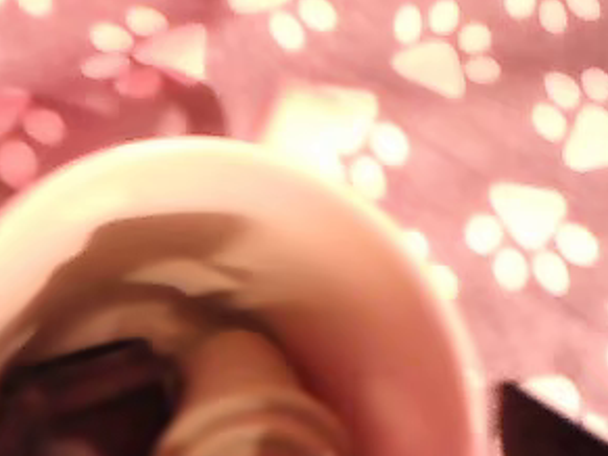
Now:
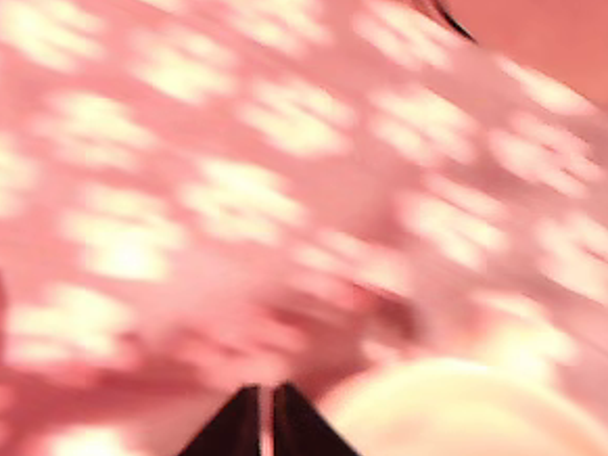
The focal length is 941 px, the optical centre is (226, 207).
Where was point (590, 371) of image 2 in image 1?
[424, 175]
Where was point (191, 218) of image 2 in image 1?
out of view
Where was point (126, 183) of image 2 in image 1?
out of view
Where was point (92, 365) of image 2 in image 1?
out of view
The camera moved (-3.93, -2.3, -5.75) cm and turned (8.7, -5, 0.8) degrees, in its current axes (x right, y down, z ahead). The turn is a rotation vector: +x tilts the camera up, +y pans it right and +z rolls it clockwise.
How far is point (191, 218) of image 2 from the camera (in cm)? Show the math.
In image 1: out of view, so can't triangulate
Depth ≈ 30.0 cm
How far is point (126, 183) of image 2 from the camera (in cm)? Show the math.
In image 1: out of view, so can't triangulate
Depth ≈ 30.3 cm
